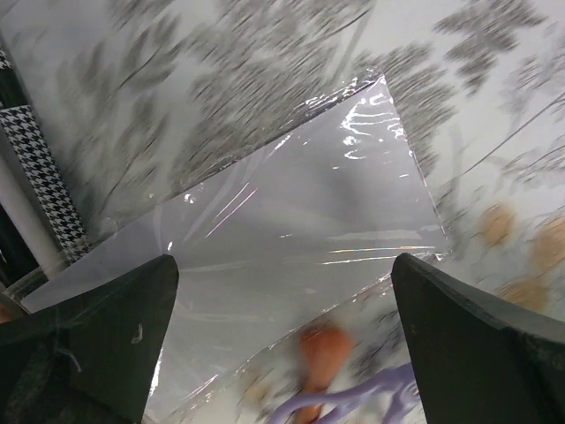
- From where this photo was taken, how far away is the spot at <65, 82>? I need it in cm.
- 12.5 centimetres
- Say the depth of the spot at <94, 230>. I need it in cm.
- 14.2 centimetres
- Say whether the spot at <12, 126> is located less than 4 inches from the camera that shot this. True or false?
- false
